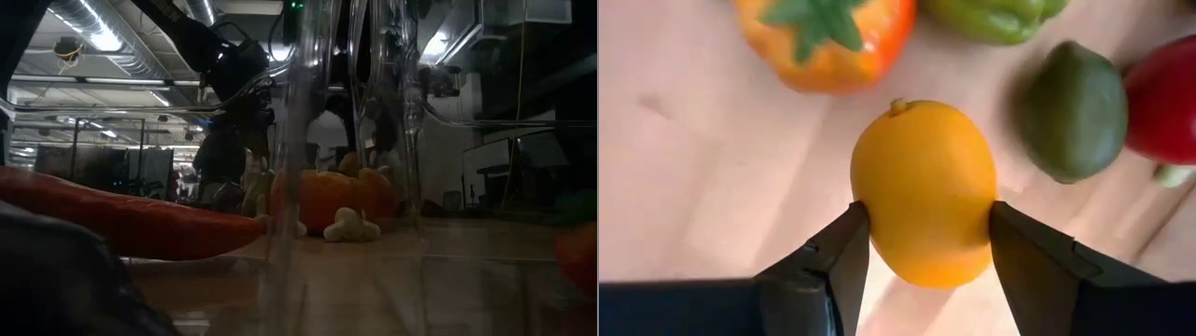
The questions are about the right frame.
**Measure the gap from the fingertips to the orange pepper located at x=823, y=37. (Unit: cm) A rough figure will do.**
Distance is 8 cm.

